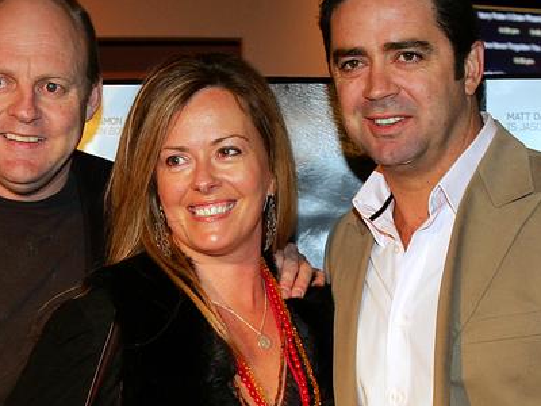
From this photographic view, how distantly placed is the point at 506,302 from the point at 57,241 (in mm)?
1032

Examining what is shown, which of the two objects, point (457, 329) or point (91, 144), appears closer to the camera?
point (457, 329)

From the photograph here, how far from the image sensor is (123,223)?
236 cm

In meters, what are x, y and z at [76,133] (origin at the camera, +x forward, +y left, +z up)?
(2.47, 0.45, 0.16)

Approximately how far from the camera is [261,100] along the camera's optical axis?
2.39 metres

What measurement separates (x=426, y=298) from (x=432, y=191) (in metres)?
0.24

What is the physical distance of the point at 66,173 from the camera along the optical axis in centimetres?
257

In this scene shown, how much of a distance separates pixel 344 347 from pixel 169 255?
428mm

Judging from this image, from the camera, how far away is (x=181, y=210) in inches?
90.6

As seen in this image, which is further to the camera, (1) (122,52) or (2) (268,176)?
(1) (122,52)

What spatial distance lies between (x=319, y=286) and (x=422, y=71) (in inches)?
21.6

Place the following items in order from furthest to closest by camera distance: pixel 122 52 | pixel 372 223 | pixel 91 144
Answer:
pixel 122 52
pixel 91 144
pixel 372 223

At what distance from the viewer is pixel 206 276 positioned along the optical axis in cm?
239

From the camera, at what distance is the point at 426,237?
2286 mm

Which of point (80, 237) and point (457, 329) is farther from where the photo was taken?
point (80, 237)

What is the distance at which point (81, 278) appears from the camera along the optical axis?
8.14 feet

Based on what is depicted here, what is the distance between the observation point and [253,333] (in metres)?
2.34

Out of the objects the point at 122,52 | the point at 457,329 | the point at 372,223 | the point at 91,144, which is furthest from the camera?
the point at 122,52

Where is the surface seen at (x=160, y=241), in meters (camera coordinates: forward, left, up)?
(2.38, 0.24, -0.09)

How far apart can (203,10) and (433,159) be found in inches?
171

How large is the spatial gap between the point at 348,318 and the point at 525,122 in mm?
1094

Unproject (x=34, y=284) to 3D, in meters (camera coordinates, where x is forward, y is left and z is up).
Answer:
(2.43, 0.53, -0.19)

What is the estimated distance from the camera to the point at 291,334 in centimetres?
235
